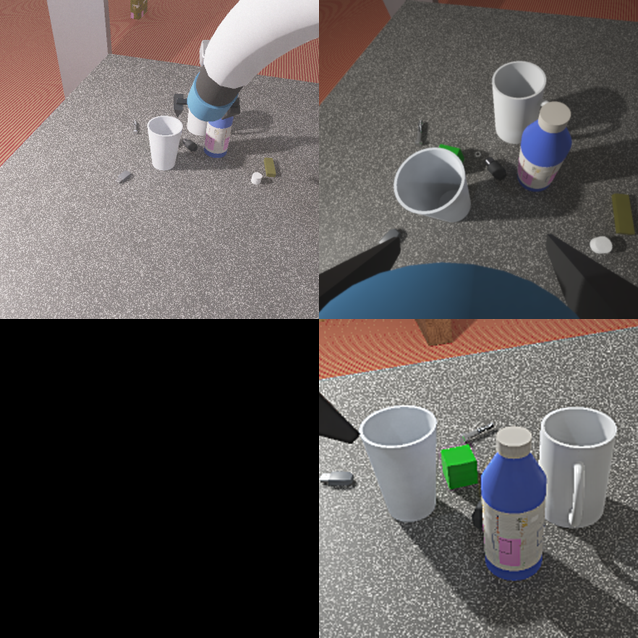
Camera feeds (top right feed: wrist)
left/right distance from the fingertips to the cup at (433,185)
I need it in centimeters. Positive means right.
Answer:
-7.4
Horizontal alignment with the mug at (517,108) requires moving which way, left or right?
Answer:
right
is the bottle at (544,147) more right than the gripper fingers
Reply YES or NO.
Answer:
YES
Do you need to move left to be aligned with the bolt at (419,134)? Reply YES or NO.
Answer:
YES
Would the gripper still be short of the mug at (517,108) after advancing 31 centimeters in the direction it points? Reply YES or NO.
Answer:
NO
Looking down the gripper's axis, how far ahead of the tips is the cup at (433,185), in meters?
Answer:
0.181
